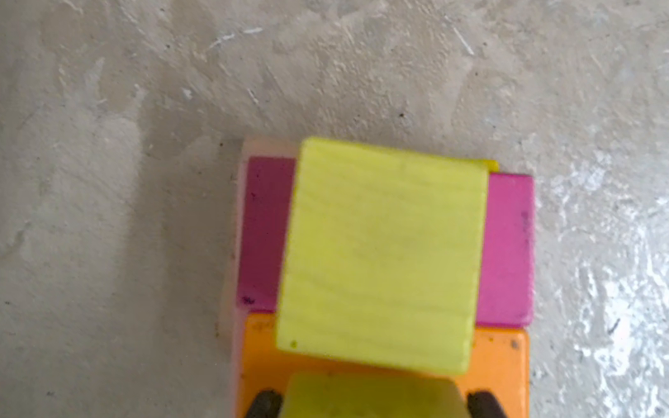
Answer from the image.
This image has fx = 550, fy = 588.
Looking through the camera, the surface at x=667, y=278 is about 15.6 cm away.
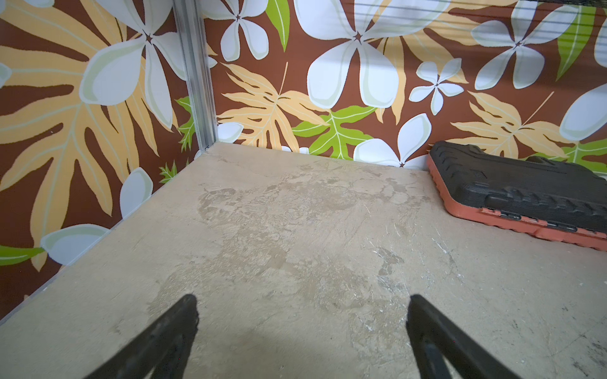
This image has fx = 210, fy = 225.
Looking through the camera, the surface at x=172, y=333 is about 7.7 cm away.
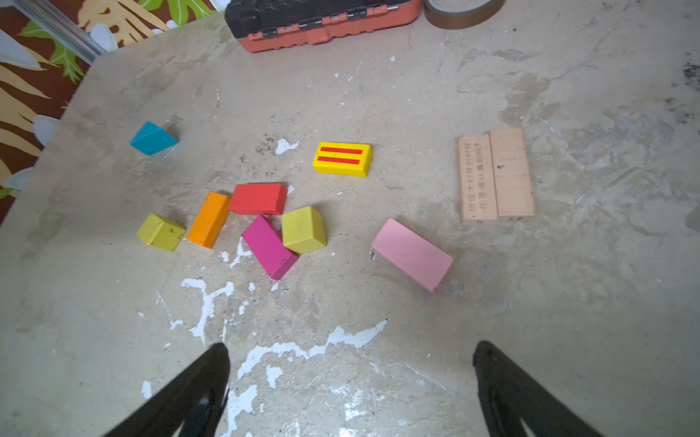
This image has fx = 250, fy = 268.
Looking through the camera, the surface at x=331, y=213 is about 24.8 cm away.
